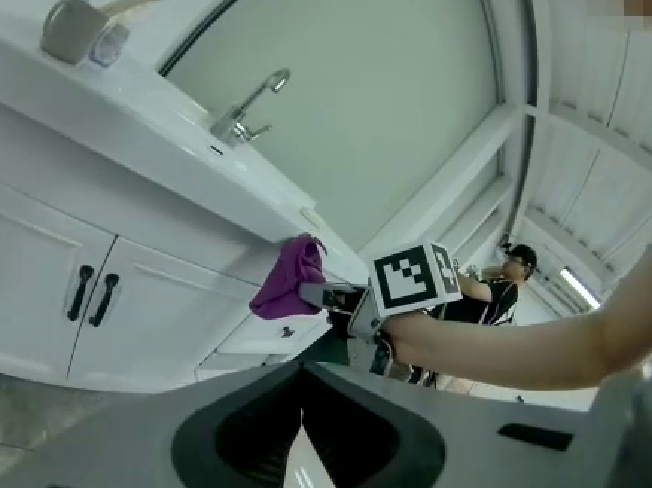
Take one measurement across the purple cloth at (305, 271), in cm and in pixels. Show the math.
Real size ~ 12.9 cm
Opposite edges: (278, 317), (321, 244)
Size in the image = sqrt((321 - 278)**2 + (317 - 244)**2) = 85 px
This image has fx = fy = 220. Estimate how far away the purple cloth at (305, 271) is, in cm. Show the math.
Distance = focal length * real size / size in the image = 220 * 12.9 / 85 = 33.4 cm
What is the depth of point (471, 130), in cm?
142.1
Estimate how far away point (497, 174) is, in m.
2.093
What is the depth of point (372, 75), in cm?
85.2
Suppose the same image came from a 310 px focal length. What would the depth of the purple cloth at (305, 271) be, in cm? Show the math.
Distance = focal length * real size / size in the image = 310 * 12.9 / 85 = 47.0 cm
